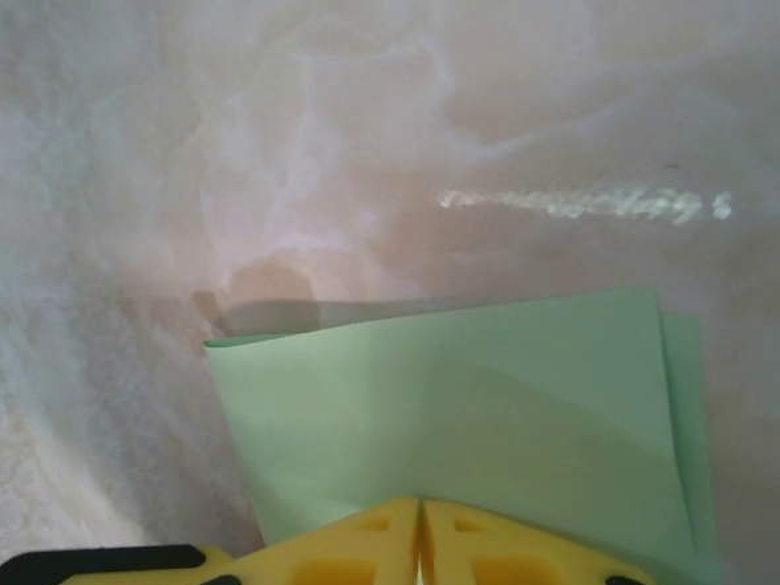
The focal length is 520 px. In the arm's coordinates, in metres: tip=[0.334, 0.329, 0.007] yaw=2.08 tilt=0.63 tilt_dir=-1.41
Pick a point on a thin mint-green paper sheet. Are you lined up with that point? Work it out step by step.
Thin mint-green paper sheet: at (519, 410)
Going straight down, the gripper lands at: (427, 521)
Offset right in the image ≈ 0.018 m
Offset up in the image ≈ 0.026 m
Image right, in the arm's axes = (cos(yaw), sin(yaw)) = (cos(2.08), sin(2.08)) = (-0.487, 0.873)
Image up, in the arm's axes = (-sin(yaw), cos(yaw)) = (-0.873, -0.487)
Move = offset right × image right + offset up × image up = 0.018 × (-0.487, 0.873) + 0.026 × (-0.873, -0.487) = (-0.031, 0.003) m
Target = tip + move = (0.334, 0.329) + (-0.031, 0.003) = (0.303, 0.332) m
Distance to move = √((-0.031)² + 0.003²) = 0.031 m
Lined up (within 0.02 m)? 0.031 ≥ 0.02, so no
